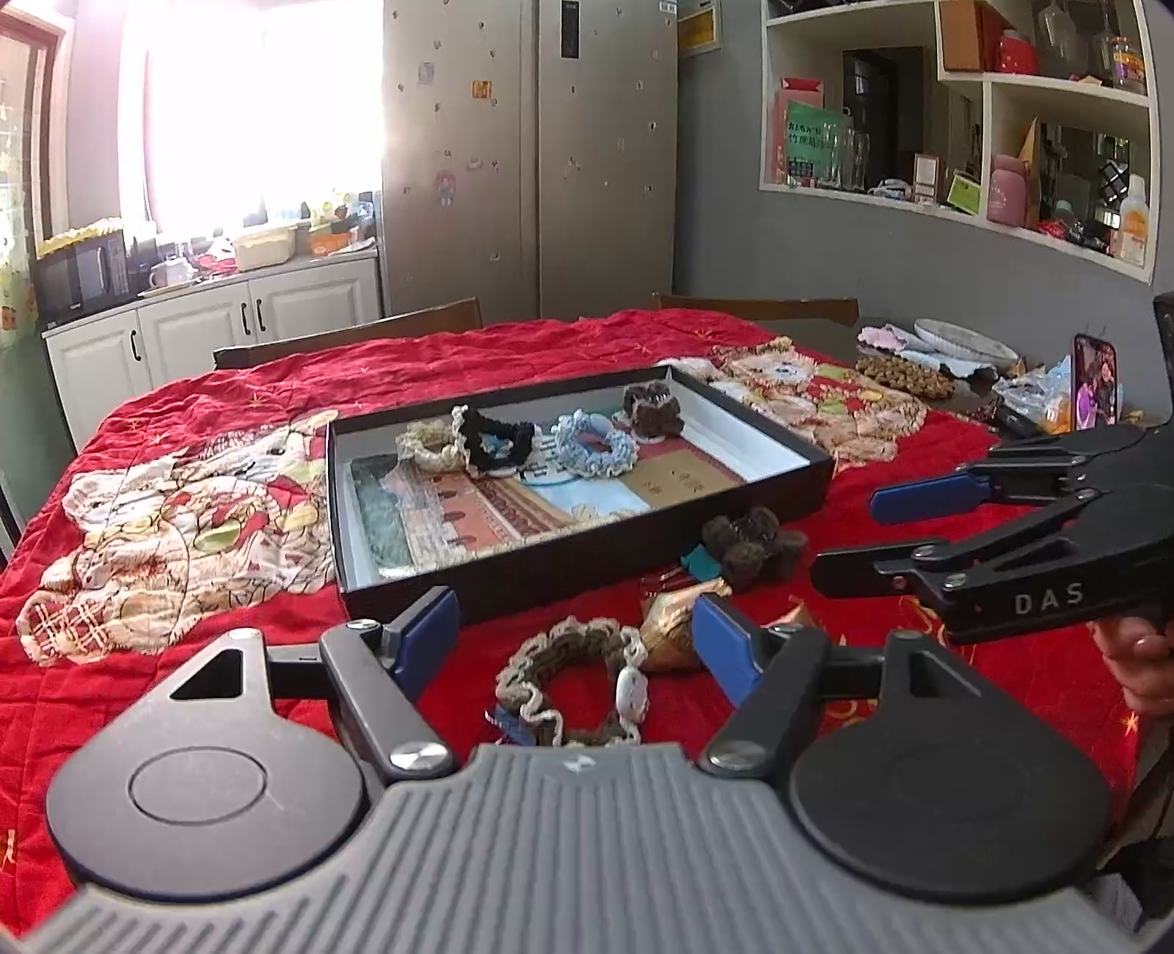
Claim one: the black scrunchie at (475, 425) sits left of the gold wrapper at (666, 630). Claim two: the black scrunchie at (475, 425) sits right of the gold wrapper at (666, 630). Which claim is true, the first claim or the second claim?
The first claim.

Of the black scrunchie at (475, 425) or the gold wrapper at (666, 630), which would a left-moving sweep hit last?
The black scrunchie.

